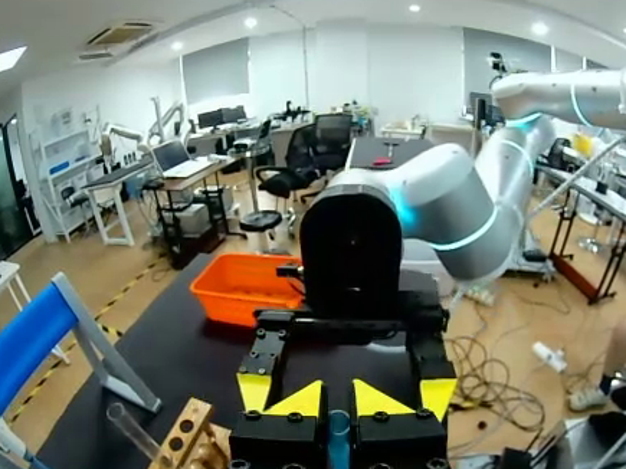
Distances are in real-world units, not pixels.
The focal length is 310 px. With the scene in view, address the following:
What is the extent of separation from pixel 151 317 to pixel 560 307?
7.426 ft

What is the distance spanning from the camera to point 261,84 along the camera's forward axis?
16.958 feet

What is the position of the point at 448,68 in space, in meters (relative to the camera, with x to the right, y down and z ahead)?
(2.121, -2.806, 4.136)

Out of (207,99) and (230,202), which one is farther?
(207,99)

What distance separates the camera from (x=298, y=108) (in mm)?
4531

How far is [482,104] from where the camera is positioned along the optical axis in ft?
13.123

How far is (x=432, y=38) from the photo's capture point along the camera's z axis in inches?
156.00

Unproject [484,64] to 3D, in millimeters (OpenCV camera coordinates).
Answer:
(2720, -2943, 3918)

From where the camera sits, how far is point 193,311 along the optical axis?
2.168 ft

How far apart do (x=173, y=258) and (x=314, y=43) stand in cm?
438.5

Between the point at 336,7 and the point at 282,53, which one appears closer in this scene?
the point at 336,7

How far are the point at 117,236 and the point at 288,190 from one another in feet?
7.882

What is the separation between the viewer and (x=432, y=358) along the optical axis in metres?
0.152

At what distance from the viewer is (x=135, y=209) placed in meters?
3.933

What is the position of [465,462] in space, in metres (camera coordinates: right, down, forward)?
(0.534, 0.799, 0.758)

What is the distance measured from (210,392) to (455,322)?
1500 millimetres

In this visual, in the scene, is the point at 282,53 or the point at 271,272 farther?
the point at 282,53

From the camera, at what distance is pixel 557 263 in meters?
1.903

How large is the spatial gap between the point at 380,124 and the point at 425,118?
2.487 feet

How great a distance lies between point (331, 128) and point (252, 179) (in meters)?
1.093

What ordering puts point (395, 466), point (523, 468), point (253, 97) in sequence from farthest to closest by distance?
point (253, 97) > point (523, 468) > point (395, 466)

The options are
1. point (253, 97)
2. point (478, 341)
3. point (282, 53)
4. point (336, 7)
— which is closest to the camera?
point (478, 341)

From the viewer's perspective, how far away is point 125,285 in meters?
2.196
